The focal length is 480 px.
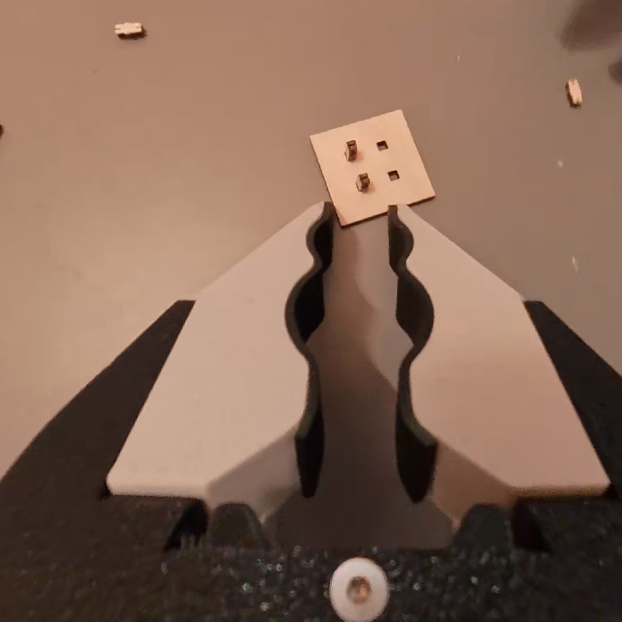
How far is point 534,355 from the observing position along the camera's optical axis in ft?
0.27

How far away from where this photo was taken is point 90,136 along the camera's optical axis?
0.518 ft

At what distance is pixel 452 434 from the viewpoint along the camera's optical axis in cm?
7.1

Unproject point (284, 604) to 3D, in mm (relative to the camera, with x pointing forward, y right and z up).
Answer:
(53, -2, -29)

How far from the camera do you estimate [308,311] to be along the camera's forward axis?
0.10m

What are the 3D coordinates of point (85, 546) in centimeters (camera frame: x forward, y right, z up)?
(6.4, -2.6, -2.7)

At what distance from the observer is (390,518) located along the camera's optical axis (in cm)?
14.2

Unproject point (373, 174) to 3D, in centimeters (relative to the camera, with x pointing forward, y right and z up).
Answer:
(15.1, 2.1, 4.6)

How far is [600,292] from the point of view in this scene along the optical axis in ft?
0.47

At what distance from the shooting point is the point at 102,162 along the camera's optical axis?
0.514 ft

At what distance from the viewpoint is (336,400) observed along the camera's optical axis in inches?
5.75

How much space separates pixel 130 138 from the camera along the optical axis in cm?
15.7
